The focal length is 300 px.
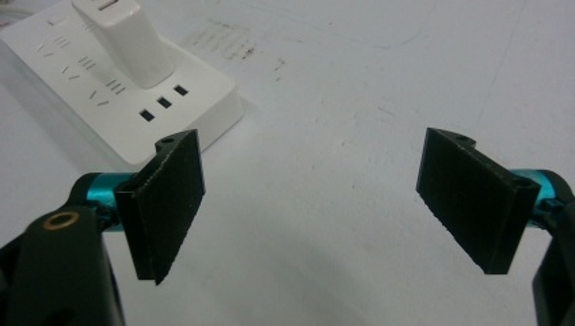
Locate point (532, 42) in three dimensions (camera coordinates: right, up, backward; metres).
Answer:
(0.207, 0.101, -0.248)

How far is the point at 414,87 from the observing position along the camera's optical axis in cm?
22.8

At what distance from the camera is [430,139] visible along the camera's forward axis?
101mm

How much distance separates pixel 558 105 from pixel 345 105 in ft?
0.498

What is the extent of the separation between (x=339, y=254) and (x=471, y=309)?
0.069 meters

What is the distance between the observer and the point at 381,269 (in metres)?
0.159

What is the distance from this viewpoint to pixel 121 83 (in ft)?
0.678

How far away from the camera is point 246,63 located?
0.255 metres

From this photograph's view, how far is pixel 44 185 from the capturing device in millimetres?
201

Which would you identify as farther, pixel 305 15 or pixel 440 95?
pixel 305 15

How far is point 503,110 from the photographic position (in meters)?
0.211

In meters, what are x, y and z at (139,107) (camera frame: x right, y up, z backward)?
(-0.097, 0.036, -0.193)

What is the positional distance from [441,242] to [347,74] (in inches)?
5.68

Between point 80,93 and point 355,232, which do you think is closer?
point 355,232

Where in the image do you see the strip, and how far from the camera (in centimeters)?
(87, 75), 21.4 centimeters

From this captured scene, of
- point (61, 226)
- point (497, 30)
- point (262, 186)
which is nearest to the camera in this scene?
point (61, 226)

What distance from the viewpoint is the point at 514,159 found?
0.189 m

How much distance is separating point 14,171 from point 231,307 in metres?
0.188
